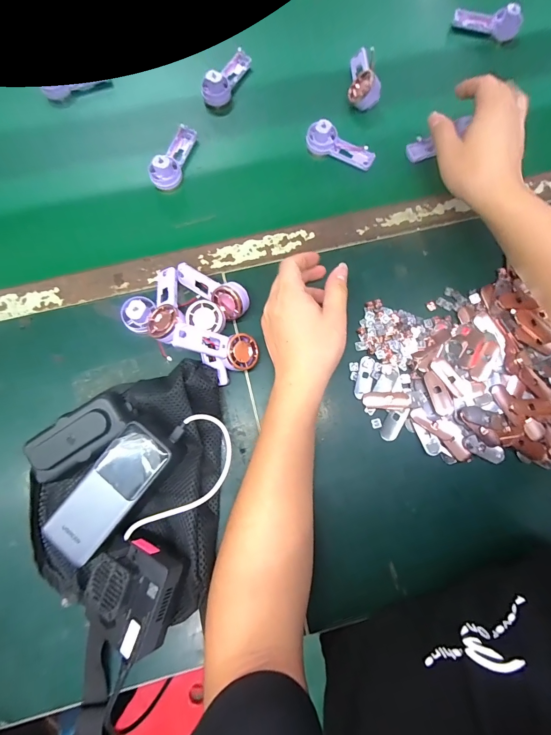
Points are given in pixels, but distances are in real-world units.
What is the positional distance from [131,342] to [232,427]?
0.528ft

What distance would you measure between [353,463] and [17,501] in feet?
1.203

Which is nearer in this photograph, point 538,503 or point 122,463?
point 122,463

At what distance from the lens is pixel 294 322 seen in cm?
32.5

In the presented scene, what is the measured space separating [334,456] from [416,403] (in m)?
0.110

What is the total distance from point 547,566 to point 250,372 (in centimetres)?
31.2

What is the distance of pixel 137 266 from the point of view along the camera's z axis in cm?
41.5

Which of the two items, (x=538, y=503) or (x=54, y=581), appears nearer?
(x=54, y=581)

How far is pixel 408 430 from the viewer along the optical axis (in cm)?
37.6

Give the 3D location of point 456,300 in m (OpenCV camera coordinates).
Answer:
(0.218, -0.081, 0.406)

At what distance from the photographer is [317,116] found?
465mm

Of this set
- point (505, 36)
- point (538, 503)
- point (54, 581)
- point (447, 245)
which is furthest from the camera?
point (505, 36)

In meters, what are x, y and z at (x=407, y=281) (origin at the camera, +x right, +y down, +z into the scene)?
(0.163, -0.105, 0.413)

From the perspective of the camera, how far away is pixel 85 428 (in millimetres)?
327

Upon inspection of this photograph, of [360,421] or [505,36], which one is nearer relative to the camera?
[360,421]

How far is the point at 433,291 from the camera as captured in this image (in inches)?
16.20

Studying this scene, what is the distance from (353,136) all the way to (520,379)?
38.5cm

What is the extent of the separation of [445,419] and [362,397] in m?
0.094

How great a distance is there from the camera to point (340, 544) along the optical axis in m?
0.360

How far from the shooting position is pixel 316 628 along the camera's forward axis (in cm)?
33.7

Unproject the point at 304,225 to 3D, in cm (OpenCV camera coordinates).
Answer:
(3.6, -17.9, 42.4)

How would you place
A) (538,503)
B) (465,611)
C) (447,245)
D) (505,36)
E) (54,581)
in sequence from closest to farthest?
(465,611), (54,581), (538,503), (447,245), (505,36)

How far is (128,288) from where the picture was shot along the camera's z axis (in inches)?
16.08
